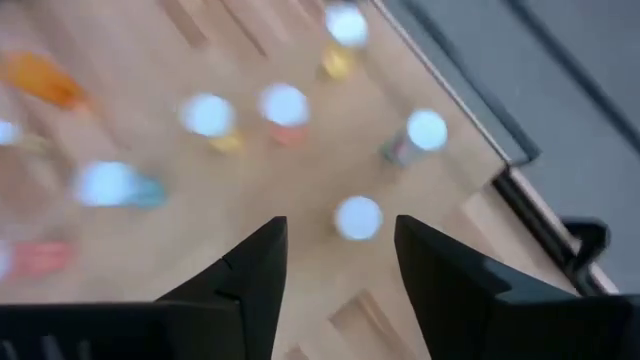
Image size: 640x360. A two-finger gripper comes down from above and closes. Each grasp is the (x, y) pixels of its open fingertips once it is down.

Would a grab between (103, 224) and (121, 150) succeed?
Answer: Yes

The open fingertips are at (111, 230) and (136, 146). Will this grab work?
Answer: Yes

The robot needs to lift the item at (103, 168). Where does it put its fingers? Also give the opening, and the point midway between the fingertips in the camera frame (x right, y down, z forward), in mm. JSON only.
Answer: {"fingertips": [[121, 224], [141, 154]], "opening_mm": 48, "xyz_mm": [-127, 8, 221]}

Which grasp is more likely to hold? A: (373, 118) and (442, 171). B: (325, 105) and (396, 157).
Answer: A

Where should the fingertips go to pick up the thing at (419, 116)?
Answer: [[392, 115], [429, 168]]

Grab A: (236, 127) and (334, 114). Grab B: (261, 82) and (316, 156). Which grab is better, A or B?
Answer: B

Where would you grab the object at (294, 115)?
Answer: [[253, 121], [318, 119]]

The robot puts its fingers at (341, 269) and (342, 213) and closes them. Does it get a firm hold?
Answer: No

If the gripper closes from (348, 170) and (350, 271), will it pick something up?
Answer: Yes

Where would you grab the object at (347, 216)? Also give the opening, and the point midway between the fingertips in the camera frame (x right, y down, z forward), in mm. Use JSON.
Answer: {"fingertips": [[347, 186], [352, 254]], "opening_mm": 47, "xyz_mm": [22, 30, 228]}

